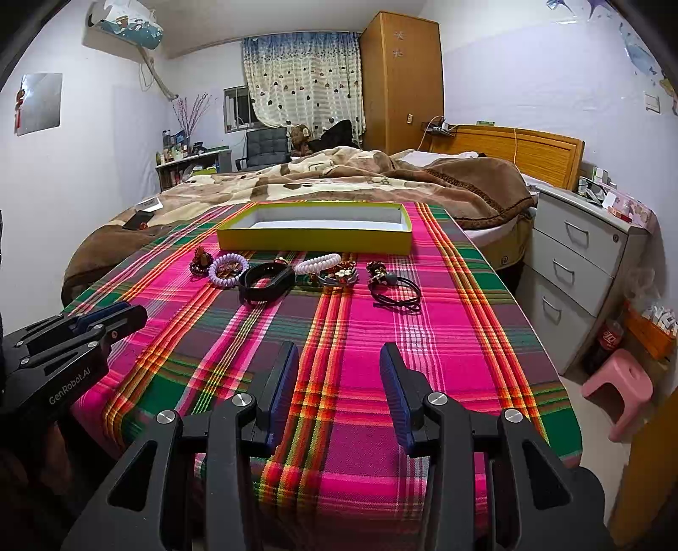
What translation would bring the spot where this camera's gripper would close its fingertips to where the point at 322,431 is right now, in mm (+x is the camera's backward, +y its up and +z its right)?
(-7, -51, -10)

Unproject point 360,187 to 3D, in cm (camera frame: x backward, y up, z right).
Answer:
(-98.3, 38.4, 9.2)

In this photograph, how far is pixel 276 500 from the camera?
97 mm

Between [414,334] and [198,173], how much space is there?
2608 millimetres

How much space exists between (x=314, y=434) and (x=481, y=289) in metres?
0.231

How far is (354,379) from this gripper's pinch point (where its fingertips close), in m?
0.052

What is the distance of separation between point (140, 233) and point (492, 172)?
1.269 meters

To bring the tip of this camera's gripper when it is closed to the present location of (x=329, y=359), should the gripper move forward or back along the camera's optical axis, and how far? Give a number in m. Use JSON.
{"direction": "forward", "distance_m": 0.059}

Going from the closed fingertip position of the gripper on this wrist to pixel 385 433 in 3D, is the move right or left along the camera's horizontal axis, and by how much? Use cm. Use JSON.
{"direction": "right", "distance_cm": 2.7}

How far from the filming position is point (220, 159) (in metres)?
2.228

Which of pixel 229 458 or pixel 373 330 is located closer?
pixel 229 458

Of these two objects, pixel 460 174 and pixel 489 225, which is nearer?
pixel 489 225

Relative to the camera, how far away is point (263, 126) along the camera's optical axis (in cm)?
239.0

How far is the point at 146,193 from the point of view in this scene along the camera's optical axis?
187.6 centimetres

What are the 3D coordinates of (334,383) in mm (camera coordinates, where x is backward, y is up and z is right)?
(-169, -67, -2)

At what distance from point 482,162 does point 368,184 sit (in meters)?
0.521

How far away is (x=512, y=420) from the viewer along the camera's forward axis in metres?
0.060

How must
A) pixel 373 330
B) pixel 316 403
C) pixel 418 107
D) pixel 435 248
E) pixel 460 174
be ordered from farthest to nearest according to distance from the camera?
1. pixel 418 107
2. pixel 460 174
3. pixel 435 248
4. pixel 373 330
5. pixel 316 403

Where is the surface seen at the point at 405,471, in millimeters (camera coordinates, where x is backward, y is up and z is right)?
(-111, -101, 37)

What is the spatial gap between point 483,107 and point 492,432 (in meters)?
2.062

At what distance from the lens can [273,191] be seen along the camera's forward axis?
978mm

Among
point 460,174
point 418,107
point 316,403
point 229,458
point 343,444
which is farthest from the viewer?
point 418,107

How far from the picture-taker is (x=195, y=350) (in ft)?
0.632

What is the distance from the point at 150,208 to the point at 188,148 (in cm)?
198.2

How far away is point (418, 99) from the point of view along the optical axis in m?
1.767

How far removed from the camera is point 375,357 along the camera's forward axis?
18.8cm
